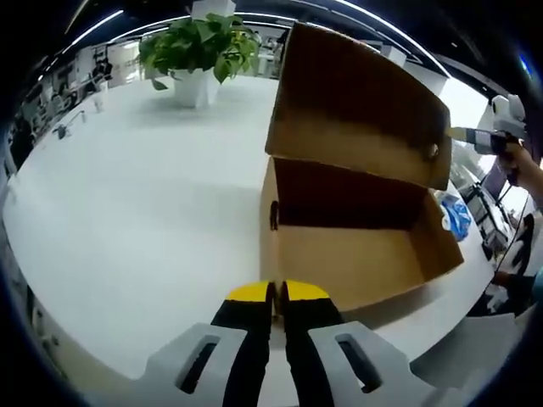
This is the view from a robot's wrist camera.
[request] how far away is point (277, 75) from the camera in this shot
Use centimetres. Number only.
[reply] 222.7
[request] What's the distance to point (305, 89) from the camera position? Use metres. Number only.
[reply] 0.140
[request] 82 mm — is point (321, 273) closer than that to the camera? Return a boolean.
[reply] false
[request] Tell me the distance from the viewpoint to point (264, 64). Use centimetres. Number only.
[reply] 251.9
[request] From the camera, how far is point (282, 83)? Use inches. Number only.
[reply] 5.4
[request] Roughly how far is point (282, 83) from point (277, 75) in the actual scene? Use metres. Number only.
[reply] 2.768
